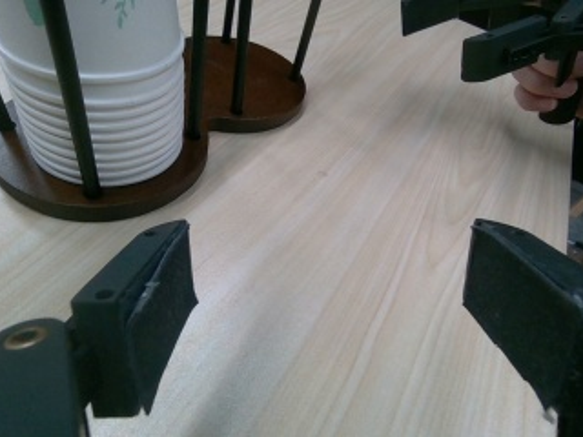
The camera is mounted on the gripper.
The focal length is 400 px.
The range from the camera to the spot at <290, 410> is 14.7 cm.
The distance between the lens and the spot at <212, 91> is 25.4 cm.
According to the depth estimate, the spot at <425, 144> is 28.7 cm from the camera.
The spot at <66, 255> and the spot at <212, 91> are 13.7 cm apart.
